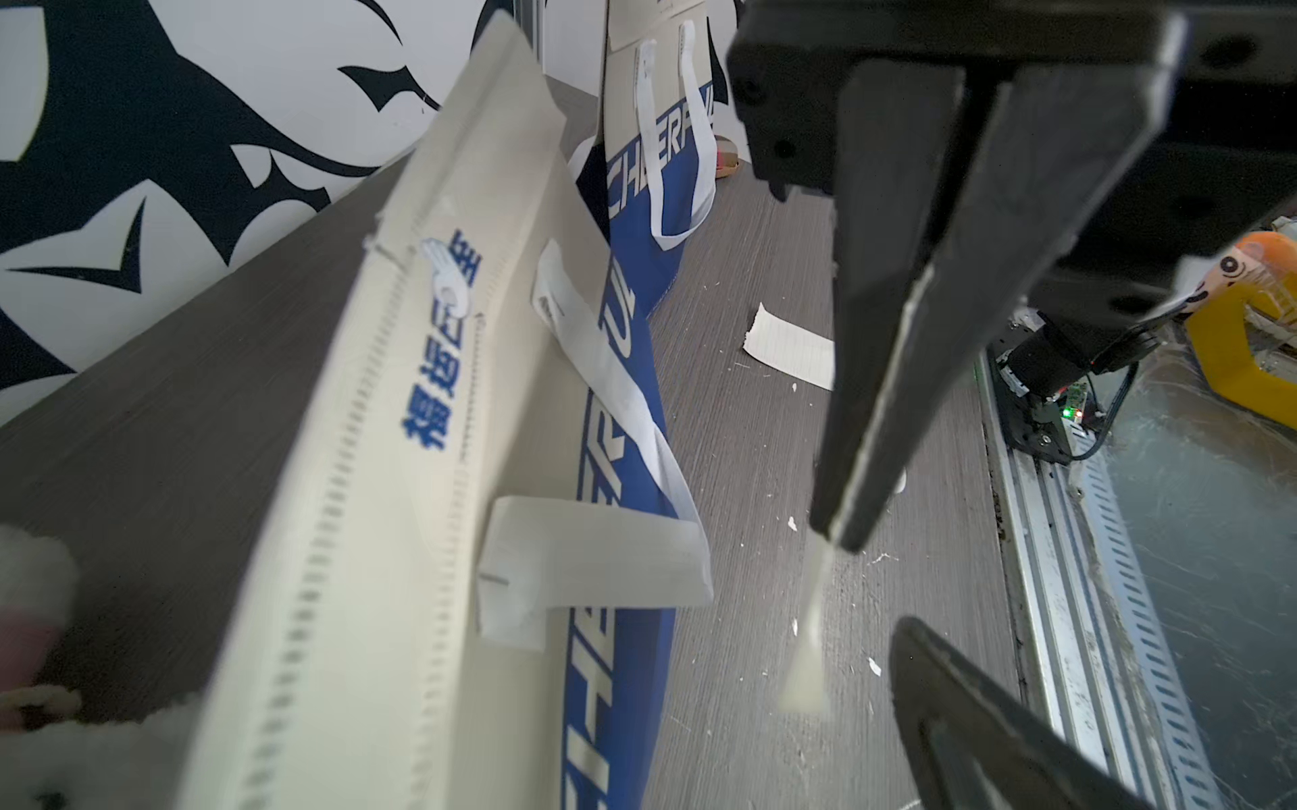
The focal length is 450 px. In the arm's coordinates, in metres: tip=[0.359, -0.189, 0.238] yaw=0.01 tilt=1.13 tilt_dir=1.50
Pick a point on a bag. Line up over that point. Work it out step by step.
Bag: pixel (380, 651)
Spot straight below the gripper: (594, 720)
Offset right in the image ≈ -0.048 m
Offset up in the image ≈ -0.006 m (as if seen from straight overhead; perspective puts the point's pixel above the landing spot)
Image right, in the arm's axes = (cos(yaw), sin(yaw)) = (cos(0.01), sin(0.01)) = (1.000, 0.010)
Image up, in the arm's axes = (-sin(yaw), cos(yaw)) = (-0.010, 1.000)
Move = offset right × image right + offset up × image up = -0.048 × (1.000, 0.010) + (-0.006) × (-0.010, 1.000) = (-0.048, -0.006) m
Goal = tip + move = (0.359, -0.189) + (-0.048, -0.006) = (0.311, -0.195) m
Distance to move = √((-0.048)² + (-0.006)²) = 0.048 m
Lined up already (within 0.02 m)? 0.048 ≥ 0.02, so no
